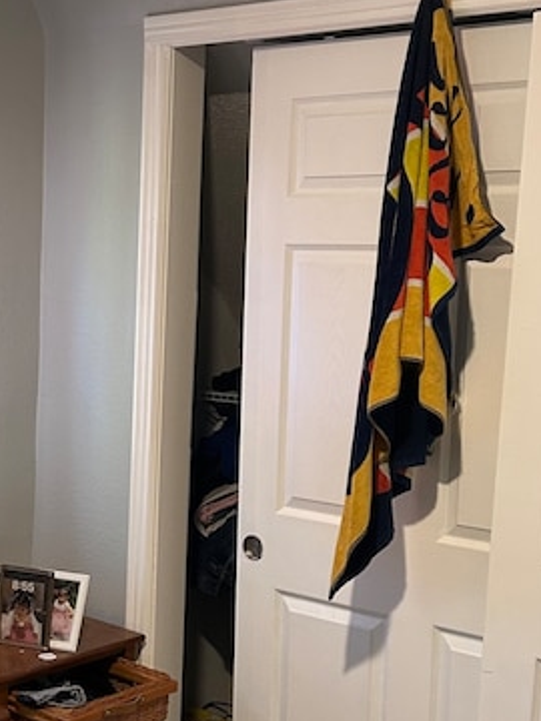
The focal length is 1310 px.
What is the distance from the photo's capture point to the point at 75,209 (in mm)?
3273

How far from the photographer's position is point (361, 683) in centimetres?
291

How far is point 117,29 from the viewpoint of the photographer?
3165 mm

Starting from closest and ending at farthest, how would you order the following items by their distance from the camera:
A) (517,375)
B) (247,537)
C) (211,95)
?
1. (517,375)
2. (247,537)
3. (211,95)

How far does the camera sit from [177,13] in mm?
3049

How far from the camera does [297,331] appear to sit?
2.97 metres

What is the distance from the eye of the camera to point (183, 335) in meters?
3.21

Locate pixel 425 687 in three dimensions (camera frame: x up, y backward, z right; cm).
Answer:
(-70, -281, 33)

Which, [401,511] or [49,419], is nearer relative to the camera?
[401,511]

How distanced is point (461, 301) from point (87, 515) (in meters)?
1.14

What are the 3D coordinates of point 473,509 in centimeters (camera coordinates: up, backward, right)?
(-31, -273, 41)

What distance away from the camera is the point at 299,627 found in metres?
3.01

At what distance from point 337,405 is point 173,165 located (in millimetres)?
705

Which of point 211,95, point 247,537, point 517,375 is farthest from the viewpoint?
point 211,95

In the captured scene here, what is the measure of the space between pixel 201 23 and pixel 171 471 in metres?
1.05

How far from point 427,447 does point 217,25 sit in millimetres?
1066

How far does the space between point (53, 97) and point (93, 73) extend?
5.7 inches

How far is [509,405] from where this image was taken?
2561 mm

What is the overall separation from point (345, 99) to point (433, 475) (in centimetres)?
82

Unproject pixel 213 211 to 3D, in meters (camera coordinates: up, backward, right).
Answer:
(0.43, -3.81, -0.17)

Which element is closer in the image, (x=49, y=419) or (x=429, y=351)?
(x=429, y=351)

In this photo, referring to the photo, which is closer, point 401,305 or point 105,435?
point 401,305

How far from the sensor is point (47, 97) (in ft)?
10.9
